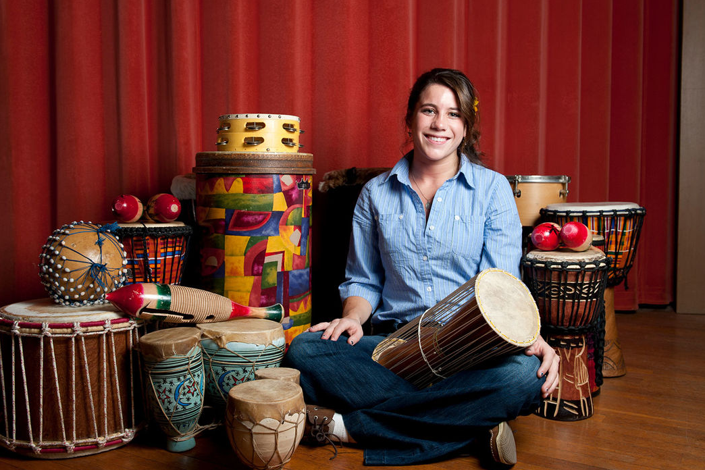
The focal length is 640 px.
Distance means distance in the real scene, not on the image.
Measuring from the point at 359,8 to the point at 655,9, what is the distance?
1881 mm

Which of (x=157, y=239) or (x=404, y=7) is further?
(x=404, y=7)

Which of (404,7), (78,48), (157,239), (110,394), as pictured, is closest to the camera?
(110,394)

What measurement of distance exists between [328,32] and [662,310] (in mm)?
2641

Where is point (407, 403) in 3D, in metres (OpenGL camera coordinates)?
(0.16, -0.49, -1.89)

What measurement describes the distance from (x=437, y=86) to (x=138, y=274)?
4.20ft

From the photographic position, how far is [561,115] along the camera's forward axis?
381 centimetres

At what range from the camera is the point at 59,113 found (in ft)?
9.38

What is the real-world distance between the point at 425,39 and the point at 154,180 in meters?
1.65

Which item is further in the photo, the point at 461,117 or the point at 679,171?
the point at 679,171

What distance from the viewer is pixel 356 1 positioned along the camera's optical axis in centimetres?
333

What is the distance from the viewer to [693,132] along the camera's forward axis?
3787 mm

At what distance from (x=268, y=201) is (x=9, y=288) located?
142cm

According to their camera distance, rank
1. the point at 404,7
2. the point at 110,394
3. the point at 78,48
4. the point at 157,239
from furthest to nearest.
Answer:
the point at 404,7, the point at 78,48, the point at 157,239, the point at 110,394

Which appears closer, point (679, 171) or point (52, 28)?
point (52, 28)

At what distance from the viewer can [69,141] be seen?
9.41 ft

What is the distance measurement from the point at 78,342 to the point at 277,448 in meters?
0.69

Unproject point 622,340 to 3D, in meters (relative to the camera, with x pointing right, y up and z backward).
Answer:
(1.37, -0.54, -3.32)

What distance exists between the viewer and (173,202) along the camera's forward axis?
245cm

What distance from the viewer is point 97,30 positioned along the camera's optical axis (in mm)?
2923

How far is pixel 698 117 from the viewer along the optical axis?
3.77m

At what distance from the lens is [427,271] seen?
87.5 inches

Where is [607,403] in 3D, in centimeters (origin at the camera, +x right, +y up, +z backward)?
(94, -62, -242)
